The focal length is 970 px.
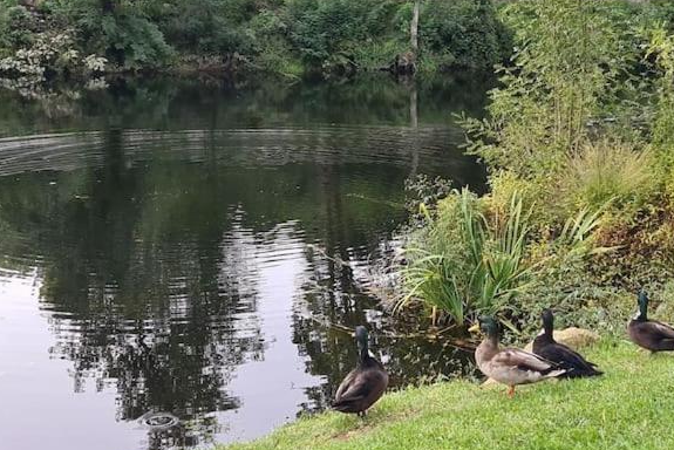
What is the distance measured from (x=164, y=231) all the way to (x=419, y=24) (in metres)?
26.8

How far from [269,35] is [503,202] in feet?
95.7

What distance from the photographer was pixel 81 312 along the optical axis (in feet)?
43.8

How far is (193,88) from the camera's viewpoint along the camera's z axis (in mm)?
37594

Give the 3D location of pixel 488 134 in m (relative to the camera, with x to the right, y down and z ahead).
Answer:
(2.44, -1.47, 15.49)

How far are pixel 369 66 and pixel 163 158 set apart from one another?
61.1ft

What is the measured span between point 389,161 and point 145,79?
1810 centimetres

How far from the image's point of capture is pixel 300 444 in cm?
724

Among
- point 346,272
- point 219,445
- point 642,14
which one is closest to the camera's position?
point 219,445

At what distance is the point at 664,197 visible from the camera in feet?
44.4

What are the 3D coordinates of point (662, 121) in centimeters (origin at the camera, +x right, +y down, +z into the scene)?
(495, -158, 1437)

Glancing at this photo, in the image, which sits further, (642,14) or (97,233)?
(642,14)

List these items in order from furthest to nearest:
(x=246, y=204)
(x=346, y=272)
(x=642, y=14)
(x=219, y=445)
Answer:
(x=642, y=14), (x=246, y=204), (x=346, y=272), (x=219, y=445)

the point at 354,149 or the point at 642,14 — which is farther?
the point at 642,14

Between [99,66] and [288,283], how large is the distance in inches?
1037

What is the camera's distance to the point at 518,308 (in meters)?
12.2

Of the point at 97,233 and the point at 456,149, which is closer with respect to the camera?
the point at 97,233

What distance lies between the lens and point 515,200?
13625mm

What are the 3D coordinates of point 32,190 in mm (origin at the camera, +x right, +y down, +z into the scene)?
(-6250, -712, 20650)

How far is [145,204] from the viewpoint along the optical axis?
19.5m

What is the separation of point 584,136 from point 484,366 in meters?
8.18

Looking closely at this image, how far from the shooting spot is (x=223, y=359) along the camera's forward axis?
11679 mm

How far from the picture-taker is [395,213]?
1844cm
